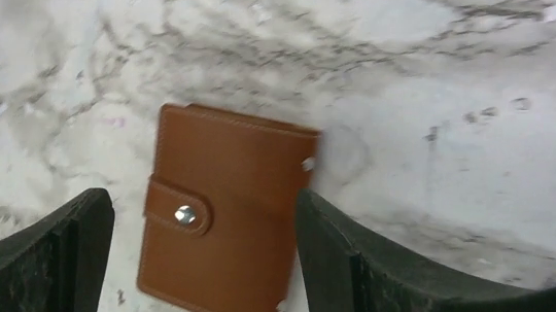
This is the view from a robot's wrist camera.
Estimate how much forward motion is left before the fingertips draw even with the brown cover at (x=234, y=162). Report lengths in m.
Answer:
To be level with the brown cover at (x=234, y=162), the gripper must still advance 0.048 m.
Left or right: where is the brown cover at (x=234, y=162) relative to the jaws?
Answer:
To reach the brown cover at (x=234, y=162), the hand has to go right.
